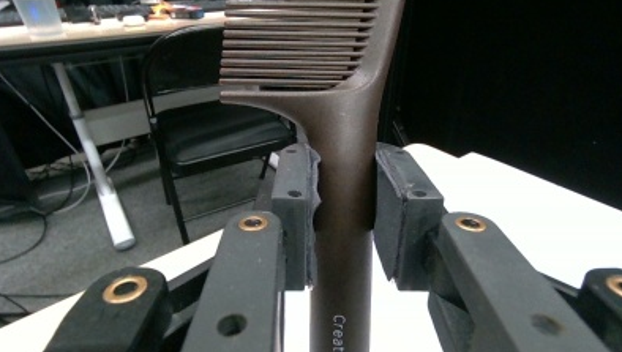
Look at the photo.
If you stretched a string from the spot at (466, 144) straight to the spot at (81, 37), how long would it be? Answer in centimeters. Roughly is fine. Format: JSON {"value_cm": 121}
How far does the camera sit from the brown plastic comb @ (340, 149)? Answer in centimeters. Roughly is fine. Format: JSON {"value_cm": 10}
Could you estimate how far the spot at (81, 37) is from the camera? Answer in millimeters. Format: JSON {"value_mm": 814}
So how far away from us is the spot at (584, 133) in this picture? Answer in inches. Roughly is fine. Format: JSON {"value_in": 35}
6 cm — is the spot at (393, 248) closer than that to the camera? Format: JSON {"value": false}
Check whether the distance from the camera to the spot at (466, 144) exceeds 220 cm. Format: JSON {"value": false}
